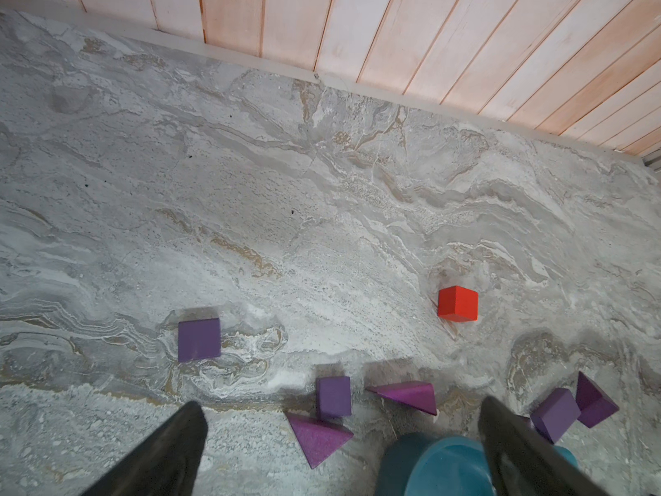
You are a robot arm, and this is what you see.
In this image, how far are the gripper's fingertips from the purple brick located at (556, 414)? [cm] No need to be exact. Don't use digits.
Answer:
Thirty-five centimetres
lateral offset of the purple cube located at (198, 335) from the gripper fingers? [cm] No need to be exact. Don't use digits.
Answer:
Eleven centimetres left
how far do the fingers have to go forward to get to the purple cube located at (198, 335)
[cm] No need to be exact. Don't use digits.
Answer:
Eleven centimetres
